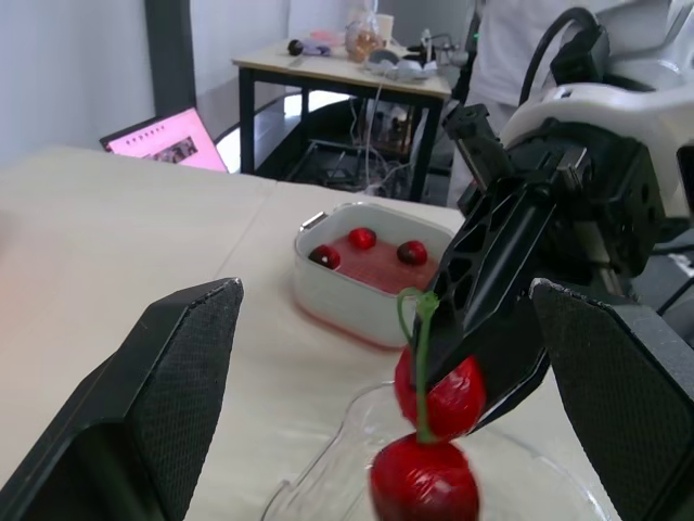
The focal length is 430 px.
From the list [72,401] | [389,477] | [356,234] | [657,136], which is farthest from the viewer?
[356,234]

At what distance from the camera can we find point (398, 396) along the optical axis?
0.357 ft

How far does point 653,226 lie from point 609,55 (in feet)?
0.237

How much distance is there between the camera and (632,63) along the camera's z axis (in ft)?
0.523

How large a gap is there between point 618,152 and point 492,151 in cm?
4.0

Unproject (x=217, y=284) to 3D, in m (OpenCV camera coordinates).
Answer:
(-0.028, 0.005, 0.090)

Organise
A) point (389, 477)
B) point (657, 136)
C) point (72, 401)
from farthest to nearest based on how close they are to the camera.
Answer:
1. point (657, 136)
2. point (389, 477)
3. point (72, 401)

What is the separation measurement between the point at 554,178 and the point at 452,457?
0.081 metres

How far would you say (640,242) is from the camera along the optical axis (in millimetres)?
135

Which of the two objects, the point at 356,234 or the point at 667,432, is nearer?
the point at 667,432

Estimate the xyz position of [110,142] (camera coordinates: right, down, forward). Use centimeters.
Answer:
(-47.8, -23.1, 83.9)

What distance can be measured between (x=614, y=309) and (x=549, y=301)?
2.0 centimetres

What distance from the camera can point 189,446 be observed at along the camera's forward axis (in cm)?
7.0

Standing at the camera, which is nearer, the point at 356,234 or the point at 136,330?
the point at 136,330

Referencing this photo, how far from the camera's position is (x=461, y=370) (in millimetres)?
106

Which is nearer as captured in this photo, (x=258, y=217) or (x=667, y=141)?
(x=667, y=141)

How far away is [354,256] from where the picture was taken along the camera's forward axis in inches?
18.63

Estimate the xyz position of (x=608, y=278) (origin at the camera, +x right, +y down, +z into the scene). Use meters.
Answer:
(0.082, 0.006, 0.136)

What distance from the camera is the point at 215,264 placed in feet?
1.601

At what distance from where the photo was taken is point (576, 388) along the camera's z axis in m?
0.083

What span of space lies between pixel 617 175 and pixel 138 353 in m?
0.132

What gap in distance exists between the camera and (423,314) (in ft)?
0.346

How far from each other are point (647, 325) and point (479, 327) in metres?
0.038
